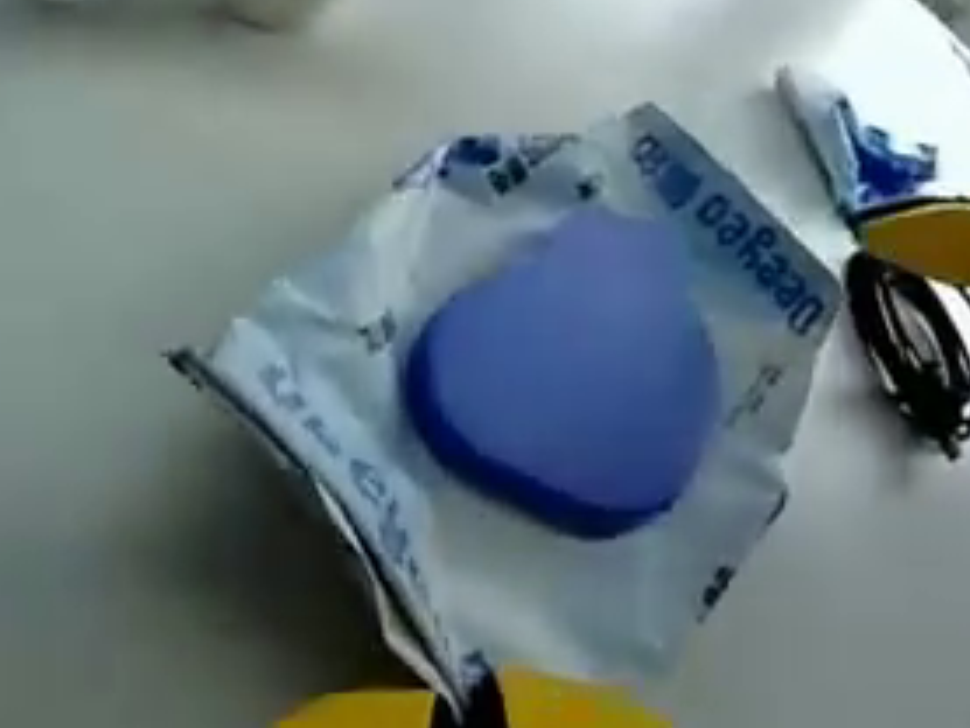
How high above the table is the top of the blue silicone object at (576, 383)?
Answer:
0.9 inches
